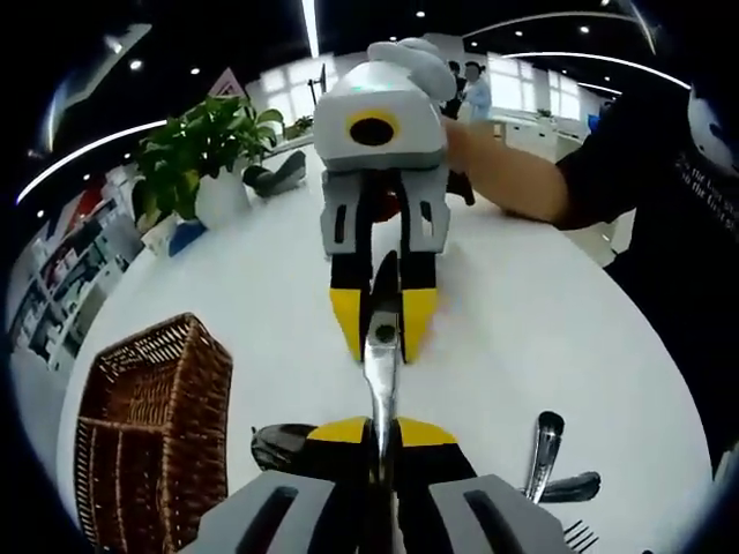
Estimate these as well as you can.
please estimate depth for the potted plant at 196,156 30 centimetres
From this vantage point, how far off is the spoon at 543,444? 9 centimetres
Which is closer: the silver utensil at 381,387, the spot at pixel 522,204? the silver utensil at 381,387
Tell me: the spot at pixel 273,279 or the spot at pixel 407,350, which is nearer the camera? the spot at pixel 407,350
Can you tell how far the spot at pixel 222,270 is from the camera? 29 centimetres
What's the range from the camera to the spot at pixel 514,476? 9 centimetres
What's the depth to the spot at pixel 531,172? 22 centimetres
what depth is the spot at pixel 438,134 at 11 centimetres
